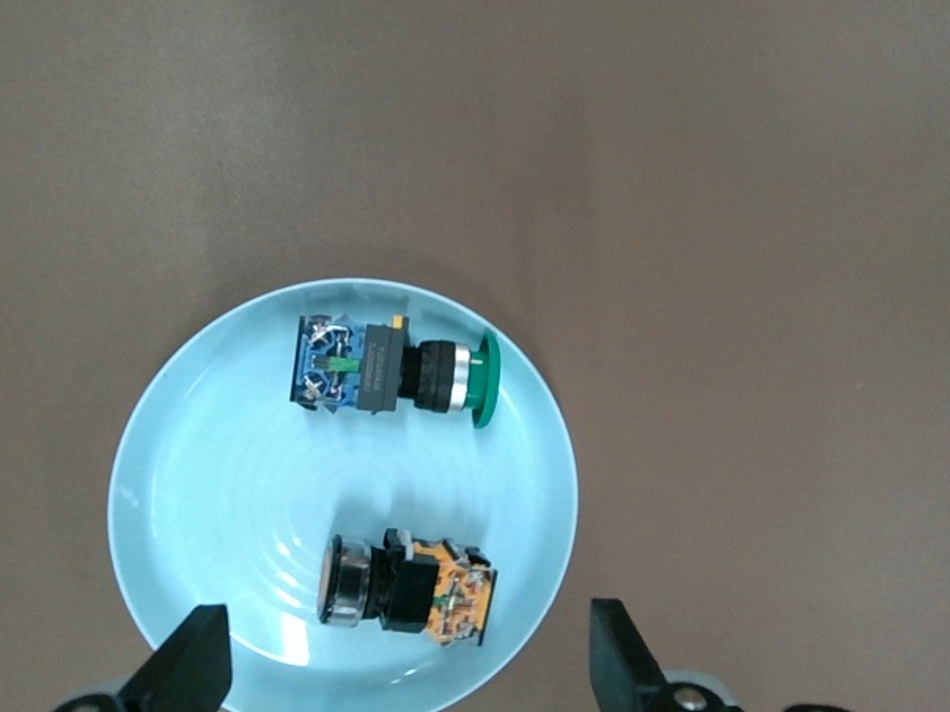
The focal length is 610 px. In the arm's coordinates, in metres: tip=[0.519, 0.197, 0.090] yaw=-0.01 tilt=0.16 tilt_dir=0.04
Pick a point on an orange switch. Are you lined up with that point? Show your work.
Orange switch: at (409, 587)
Going straight down, the gripper lands at: (390, 511)
Error right in the image ~ 0.005 m
Error up in the image ~ -0.023 m
Image right, in the arm's axes = (cos(yaw), sin(yaw)) = (cos(-0.01), sin(-0.01)) = (1.000, -0.010)
Image up, in the arm's axes = (-sin(yaw), cos(yaw)) = (0.010, 1.000)
Move = error right * image right + error up * image up = 0.005 * (1.000, -0.010) + (-0.023) * (0.010, 1.000) = (0.005, -0.023) m
New position = tip + move = (0.519, 0.197) + (0.005, -0.023) = (0.524, 0.174) m
Length of the move = sqrt(0.005**2 + (-0.023)**2) = 0.024 m
Lined up (within 0.02 m)? 0.024 >= 0.02, so no
